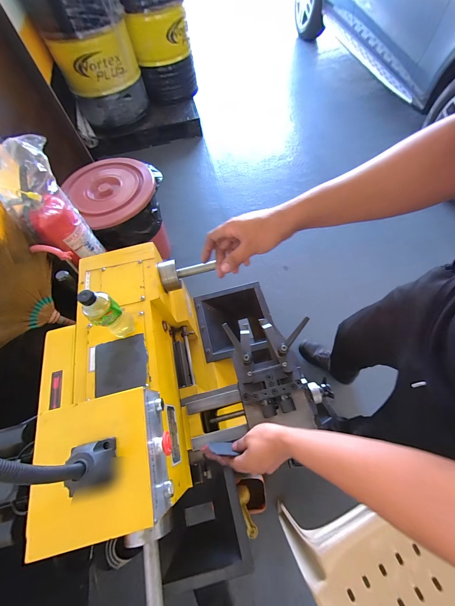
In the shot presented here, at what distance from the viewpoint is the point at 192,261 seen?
163.0 centimetres

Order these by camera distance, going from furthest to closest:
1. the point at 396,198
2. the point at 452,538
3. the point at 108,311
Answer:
the point at 108,311 → the point at 396,198 → the point at 452,538

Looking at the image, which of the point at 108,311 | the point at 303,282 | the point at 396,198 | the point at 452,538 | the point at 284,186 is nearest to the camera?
the point at 452,538

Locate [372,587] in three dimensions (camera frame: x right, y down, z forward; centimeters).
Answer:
(35.6, 70.0, 59.3)

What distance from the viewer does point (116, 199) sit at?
1.184 metres

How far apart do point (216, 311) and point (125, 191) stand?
0.759 meters

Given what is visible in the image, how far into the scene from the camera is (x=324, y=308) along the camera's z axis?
1.360 metres

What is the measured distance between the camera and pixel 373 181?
320mm

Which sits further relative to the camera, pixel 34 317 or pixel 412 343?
pixel 34 317

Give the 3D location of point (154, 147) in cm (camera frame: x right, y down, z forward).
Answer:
(-67.9, -145.7, 225.2)

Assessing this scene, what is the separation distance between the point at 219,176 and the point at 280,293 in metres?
1.154

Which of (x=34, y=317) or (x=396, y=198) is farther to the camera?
(x=34, y=317)

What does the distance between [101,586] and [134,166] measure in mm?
1802

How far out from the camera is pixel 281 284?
136.5 cm

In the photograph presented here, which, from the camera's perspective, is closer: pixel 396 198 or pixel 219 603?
pixel 396 198

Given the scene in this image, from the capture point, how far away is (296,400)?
0.588 meters

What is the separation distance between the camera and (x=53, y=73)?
1.900 meters

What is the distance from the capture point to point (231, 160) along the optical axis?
6.553 feet

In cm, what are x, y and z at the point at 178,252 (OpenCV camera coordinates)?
(-32.8, -33.7, 159.9)

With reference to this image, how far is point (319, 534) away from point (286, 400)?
1.439ft

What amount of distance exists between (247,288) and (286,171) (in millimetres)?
1302

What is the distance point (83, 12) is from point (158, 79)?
587 mm

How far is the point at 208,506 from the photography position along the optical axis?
813 mm
